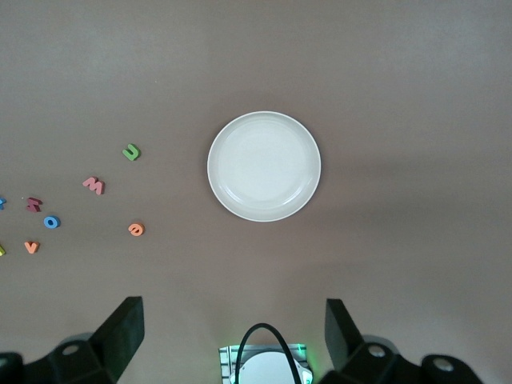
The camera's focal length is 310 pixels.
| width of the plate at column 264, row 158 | 20 centimetres |
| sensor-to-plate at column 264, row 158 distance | 55 centimetres |
